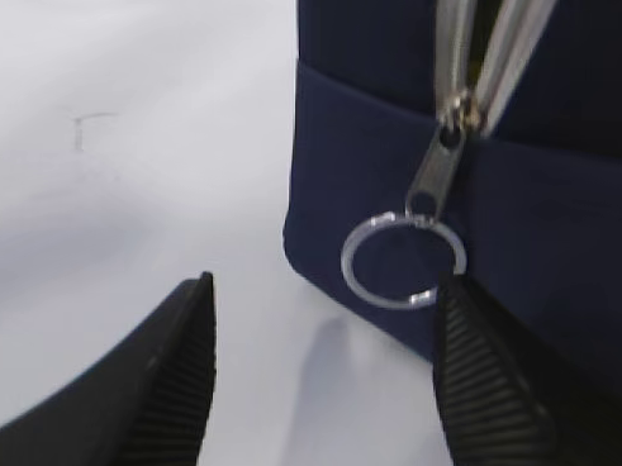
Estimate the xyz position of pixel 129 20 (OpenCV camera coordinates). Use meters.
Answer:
(-0.120, -0.141, 0.408)

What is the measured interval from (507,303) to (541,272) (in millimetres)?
14

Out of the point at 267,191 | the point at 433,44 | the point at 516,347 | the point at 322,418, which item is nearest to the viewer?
the point at 516,347

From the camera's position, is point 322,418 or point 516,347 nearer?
point 516,347

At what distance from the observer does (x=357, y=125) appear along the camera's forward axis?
5.93 inches

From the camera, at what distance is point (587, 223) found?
0.429 feet

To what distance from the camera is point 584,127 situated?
0.390 feet

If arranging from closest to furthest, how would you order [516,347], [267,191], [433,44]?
1. [516,347]
2. [433,44]
3. [267,191]

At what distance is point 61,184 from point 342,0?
195 mm

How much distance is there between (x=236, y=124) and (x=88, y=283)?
0.114 m

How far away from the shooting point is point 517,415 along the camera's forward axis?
0.079m

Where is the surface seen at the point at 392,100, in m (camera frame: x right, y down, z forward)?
(0.019, -0.030, 0.140)

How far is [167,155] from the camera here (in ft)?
0.970

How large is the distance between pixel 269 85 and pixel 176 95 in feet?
0.166

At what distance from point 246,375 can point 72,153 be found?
15.5 centimetres

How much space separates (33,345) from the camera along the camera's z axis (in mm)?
222

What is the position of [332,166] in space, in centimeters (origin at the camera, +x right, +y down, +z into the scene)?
(0.6, -1.8, 16.4)

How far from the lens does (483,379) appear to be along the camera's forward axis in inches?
3.71

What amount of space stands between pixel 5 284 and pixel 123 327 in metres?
0.054

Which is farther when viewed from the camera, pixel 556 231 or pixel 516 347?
pixel 556 231

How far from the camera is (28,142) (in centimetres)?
30.9

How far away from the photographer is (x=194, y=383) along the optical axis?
10.6 cm
